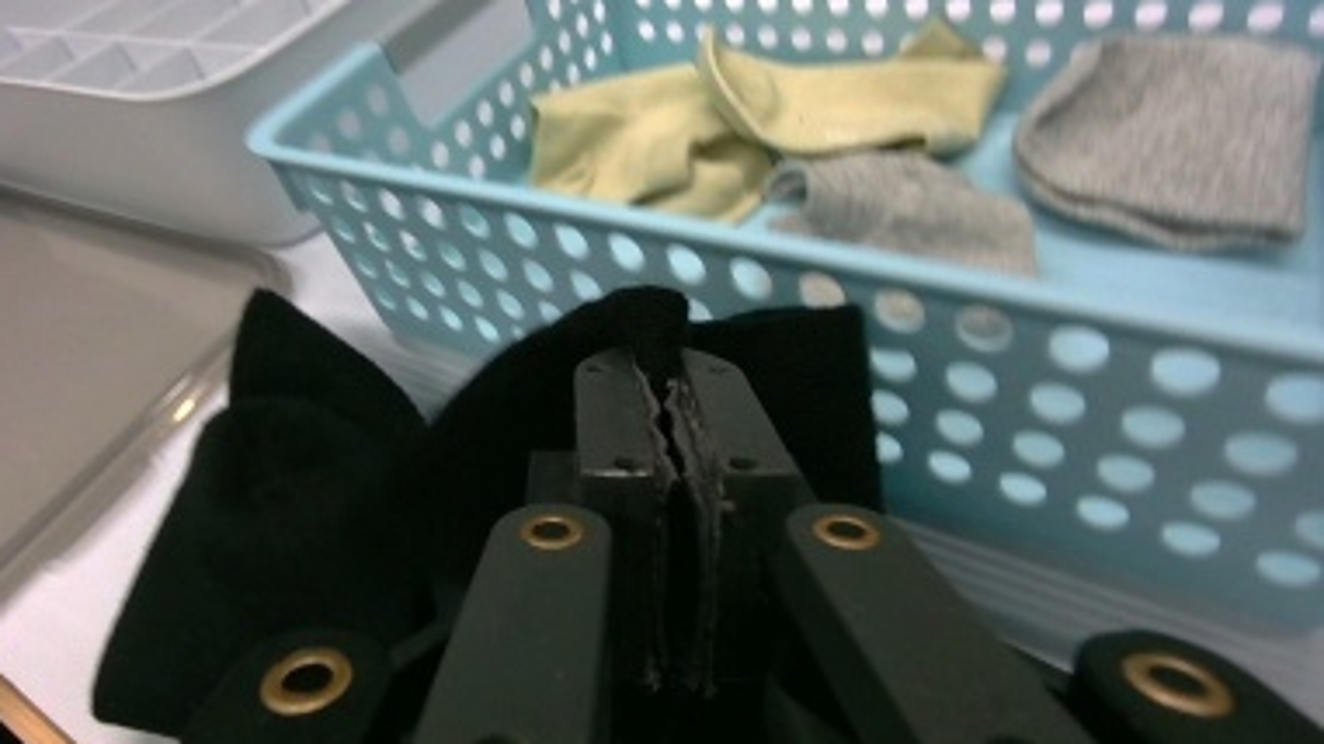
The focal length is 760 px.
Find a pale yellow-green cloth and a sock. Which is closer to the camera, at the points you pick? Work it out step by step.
Pale yellow-green cloth: pixel (908, 102), depth: about 28.8 cm
Sock: pixel (887, 199), depth: about 22.7 cm
Compare the depths: 22.7 < 28.8
Answer: sock
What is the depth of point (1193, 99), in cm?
23.9
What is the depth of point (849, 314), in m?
0.135
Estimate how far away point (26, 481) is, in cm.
26.4
